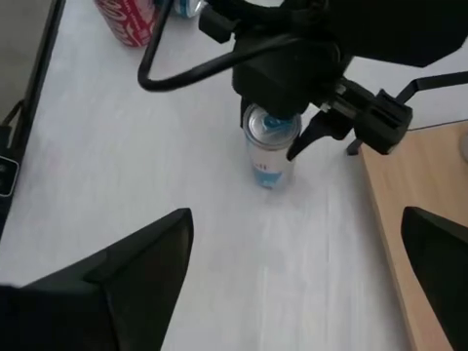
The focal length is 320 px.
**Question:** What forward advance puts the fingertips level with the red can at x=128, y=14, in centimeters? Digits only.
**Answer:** 32.1

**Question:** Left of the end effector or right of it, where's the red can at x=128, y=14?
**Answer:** left

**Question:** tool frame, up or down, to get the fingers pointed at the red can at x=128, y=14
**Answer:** up

